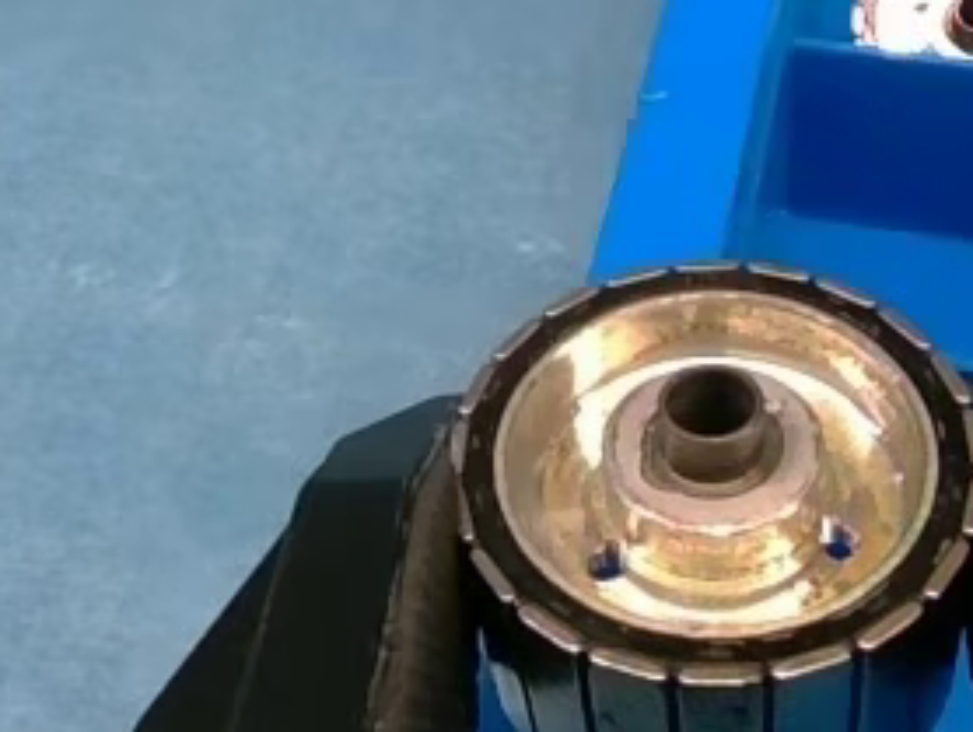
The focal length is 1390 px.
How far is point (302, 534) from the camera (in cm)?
8.1
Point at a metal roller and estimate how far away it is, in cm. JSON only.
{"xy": [722, 460], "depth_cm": 9.3}
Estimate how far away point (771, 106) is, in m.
0.169
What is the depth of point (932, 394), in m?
0.096
